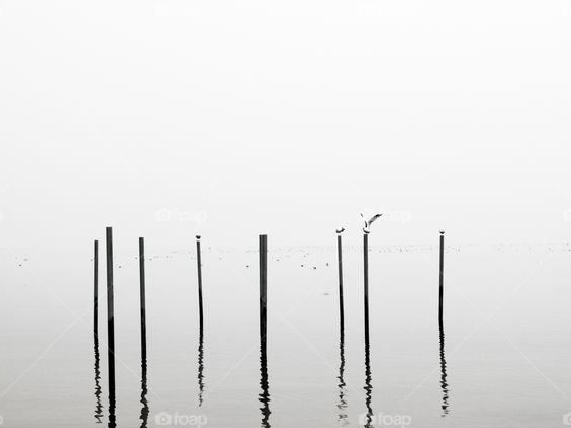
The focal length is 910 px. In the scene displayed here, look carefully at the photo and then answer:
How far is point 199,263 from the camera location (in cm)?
3950

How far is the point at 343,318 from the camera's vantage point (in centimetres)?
3467

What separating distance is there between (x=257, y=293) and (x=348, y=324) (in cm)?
1824

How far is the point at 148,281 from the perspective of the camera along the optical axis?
246 ft

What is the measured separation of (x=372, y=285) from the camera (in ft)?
220

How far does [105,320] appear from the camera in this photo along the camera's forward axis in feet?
142

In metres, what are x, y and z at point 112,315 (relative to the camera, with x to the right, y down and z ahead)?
(-4.07, 2.41, 21.91)

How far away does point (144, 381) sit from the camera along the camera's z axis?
83.7 feet

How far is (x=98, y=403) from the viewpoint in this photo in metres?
22.8

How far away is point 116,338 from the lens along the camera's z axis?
36956 mm

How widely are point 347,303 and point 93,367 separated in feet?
84.0

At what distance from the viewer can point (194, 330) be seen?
38743 mm

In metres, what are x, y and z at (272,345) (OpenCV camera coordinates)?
(-0.47, 4.89, 33.74)

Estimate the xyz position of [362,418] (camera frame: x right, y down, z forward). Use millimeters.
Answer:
(1739, 4633, 20452)
